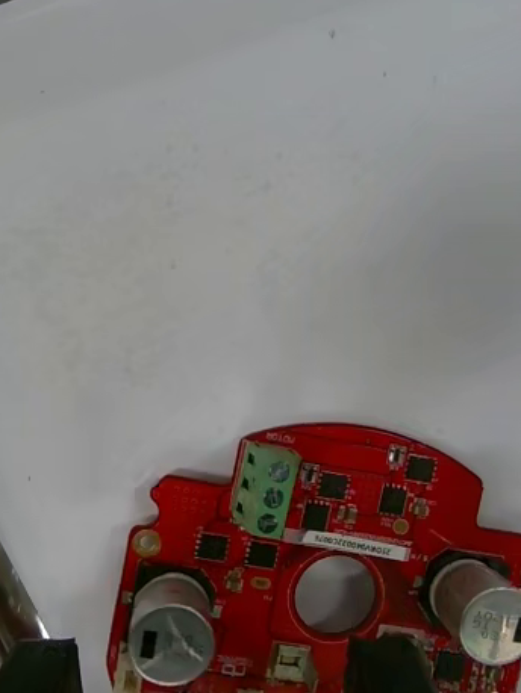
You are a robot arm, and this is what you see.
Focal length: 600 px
In this photo, of point [200, 640] and the red circuit board at [321, 639], the more distant one is the red circuit board at [321, 639].
The distance from the camera to point [486, 138] is 121 millimeters.
Looking through the camera, point [164, 487] is about 121 millimeters away.
The direct distance between the red circuit board at [321, 639] and point [164, 487] works out to 48 millimeters.
